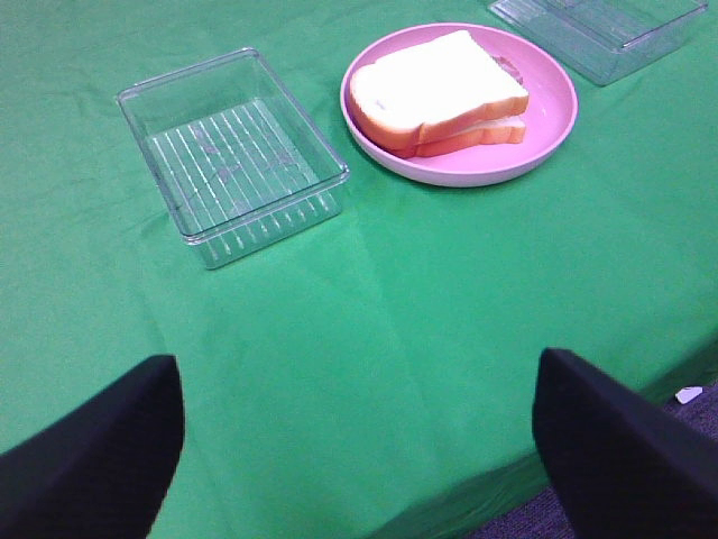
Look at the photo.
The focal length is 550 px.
the sandwich lateral offset from jaws (inches; positive means right) ... 3.0
fingertip plane to the plate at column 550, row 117 (inches) ... 16.2
pre-approach TCP alignment for the plate (inches; use signs: + is right and down) ... 7.2, 0.0
